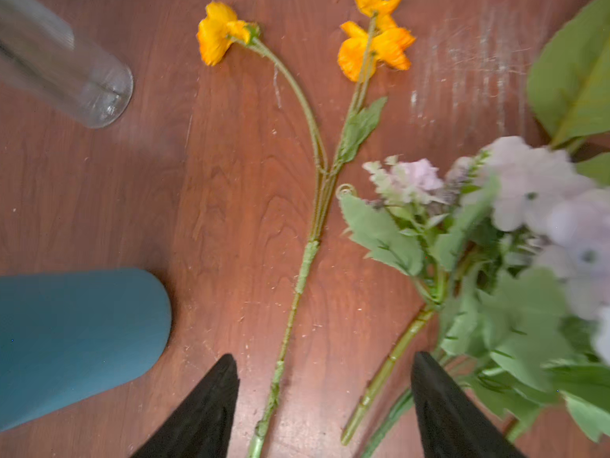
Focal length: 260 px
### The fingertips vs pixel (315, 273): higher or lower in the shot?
lower

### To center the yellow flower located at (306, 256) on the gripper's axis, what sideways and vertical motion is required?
left: 20mm, then down: 46mm

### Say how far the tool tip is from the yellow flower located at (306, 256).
144mm

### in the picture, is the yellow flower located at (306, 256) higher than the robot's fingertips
yes

